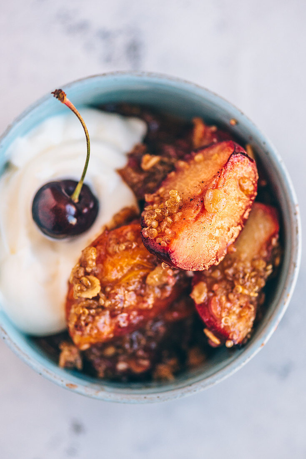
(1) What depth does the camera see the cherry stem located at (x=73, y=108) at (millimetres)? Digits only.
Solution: 218
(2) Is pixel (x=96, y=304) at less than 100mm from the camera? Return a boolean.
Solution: false
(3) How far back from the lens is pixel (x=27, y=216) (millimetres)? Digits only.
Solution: 240
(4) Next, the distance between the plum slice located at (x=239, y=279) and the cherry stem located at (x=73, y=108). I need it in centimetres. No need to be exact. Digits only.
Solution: 8
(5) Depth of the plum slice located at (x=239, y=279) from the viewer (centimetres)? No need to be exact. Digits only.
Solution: 22
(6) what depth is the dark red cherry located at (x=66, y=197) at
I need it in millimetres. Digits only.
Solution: 227
